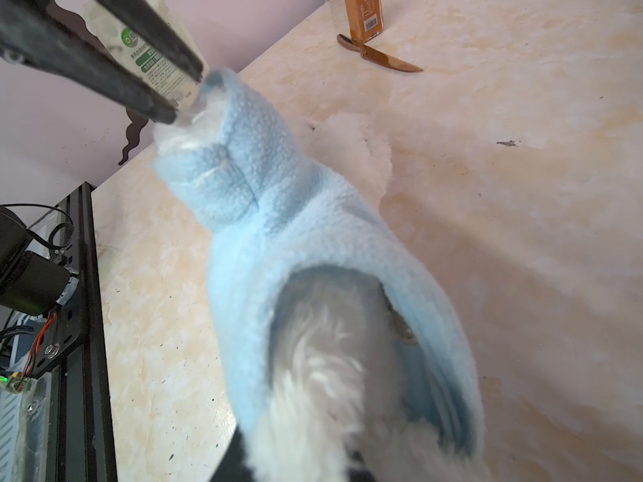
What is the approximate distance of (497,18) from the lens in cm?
35.9

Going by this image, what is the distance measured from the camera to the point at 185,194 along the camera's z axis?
0.273 ft

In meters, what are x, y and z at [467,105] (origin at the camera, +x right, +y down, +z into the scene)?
(0.150, -0.133, 0.295)

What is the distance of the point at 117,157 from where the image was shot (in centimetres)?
54.6

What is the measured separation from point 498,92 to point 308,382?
1.115ft

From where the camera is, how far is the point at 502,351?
178 mm

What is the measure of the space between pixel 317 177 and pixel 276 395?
0.062 m

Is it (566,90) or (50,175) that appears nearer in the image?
(566,90)

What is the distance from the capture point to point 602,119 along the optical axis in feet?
0.787

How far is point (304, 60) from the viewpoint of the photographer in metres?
0.482

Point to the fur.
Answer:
(333, 354)

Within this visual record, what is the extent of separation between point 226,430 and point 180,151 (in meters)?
0.197

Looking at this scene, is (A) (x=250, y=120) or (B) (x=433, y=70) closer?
(A) (x=250, y=120)

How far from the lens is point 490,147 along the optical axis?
25.8 cm

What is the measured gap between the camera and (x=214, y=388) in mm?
215

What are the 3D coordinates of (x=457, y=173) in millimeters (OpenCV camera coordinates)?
(119, -57, 254)

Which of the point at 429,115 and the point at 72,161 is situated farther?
the point at 72,161

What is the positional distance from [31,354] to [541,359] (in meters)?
0.455
